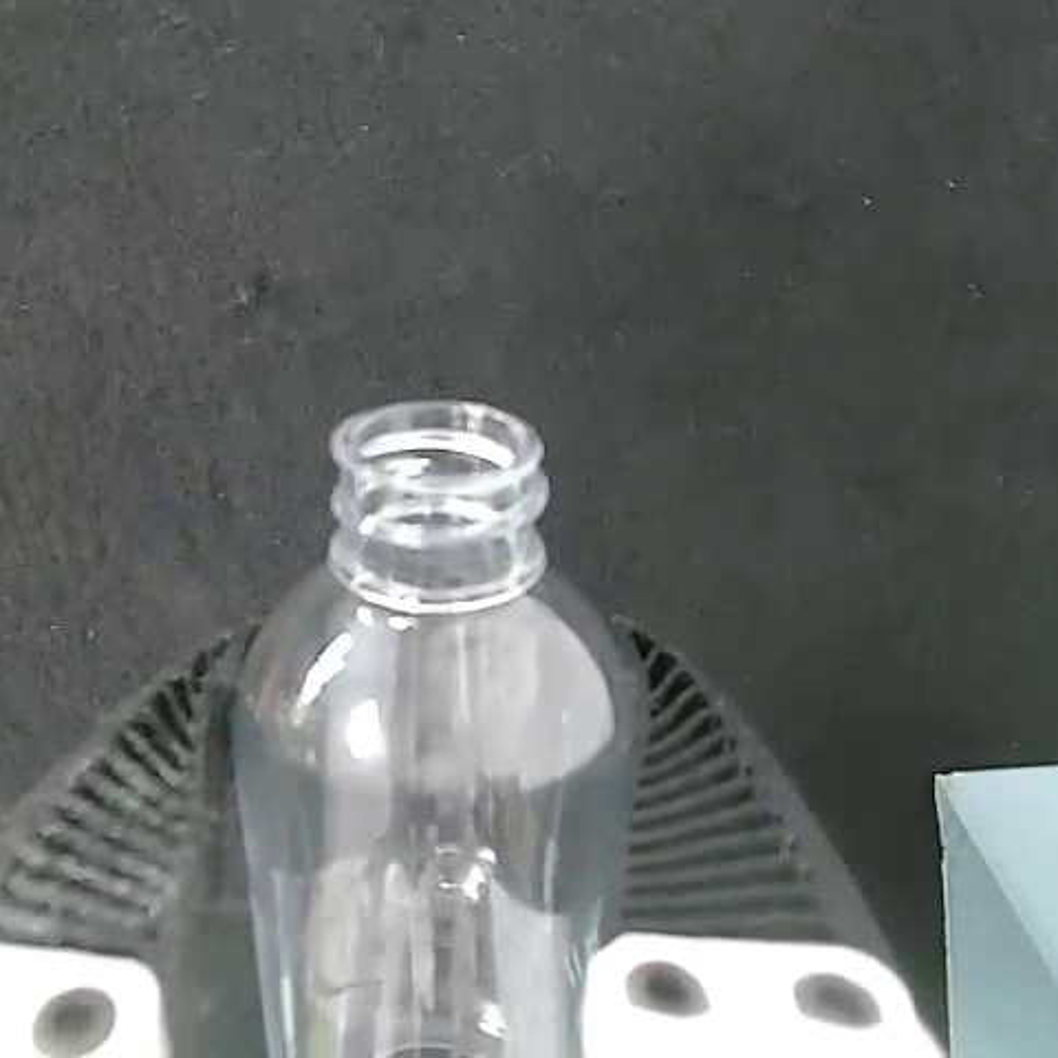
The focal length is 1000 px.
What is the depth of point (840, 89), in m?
0.23
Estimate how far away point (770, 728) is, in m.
0.23
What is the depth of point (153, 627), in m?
0.23
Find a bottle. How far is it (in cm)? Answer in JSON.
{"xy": [437, 699], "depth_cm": 10.5}
